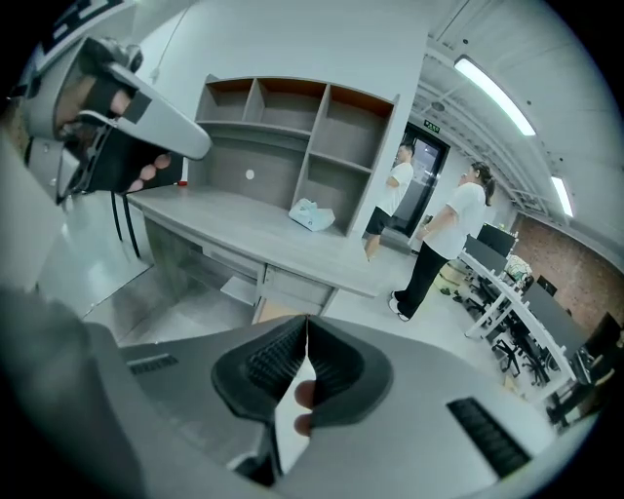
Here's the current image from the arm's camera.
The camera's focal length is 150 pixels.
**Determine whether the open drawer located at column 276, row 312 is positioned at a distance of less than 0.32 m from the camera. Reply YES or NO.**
NO

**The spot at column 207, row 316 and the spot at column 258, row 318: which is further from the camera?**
the spot at column 207, row 316

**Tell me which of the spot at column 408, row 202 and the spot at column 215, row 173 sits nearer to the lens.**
the spot at column 215, row 173

